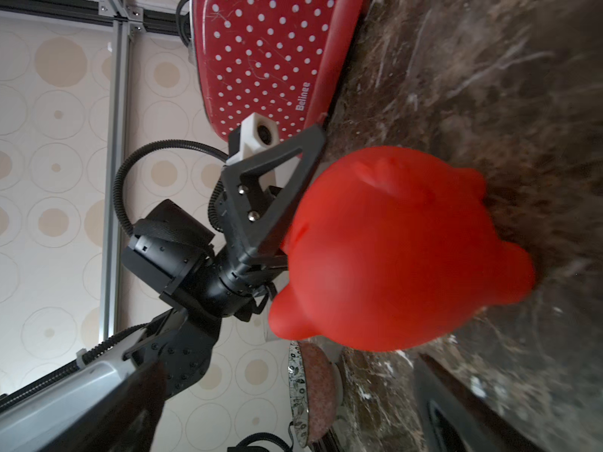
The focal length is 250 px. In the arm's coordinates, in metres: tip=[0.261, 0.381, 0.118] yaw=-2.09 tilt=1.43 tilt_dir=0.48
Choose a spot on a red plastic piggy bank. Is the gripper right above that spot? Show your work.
Red plastic piggy bank: pixel (399, 256)
Going straight down, the gripper lands at: (538, 352)
Gap right in the picture ~ 0.009 m (as if seen from straight overhead; perspective puts the point's pixel left of the landing spot)
Gap up in the picture ~ 0.040 m
Picture right, in the arm's axes = (cos(yaw), sin(yaw)) = (cos(-2.09), sin(-2.09)) = (-0.496, -0.868)
Picture up, in the arm's axes = (-sin(yaw), cos(yaw)) = (0.868, -0.496)
Move = gap right * picture right + gap up * picture up = 0.009 * (-0.496, -0.868) + 0.040 * (0.868, -0.496) = (0.030, -0.028) m
Target = tip + move = (0.261, 0.381) + (0.030, -0.028) = (0.291, 0.353) m
Distance to move = sqrt(0.030**2 + (-0.028)**2) = 0.041 m
Lined up (within 0.02 m)? 0.041 >= 0.02, so no
